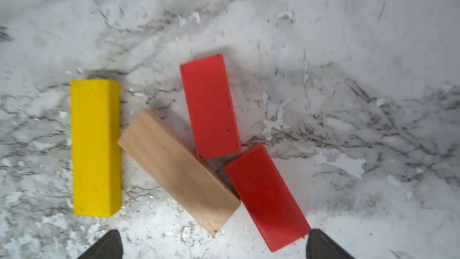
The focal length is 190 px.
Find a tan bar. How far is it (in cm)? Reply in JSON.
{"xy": [178, 171], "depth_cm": 12.9}
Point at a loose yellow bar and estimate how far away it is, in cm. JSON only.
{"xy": [96, 147], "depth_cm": 13.4}
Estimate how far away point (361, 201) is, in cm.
12.9
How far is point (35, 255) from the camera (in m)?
0.161
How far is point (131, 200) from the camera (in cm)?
14.9
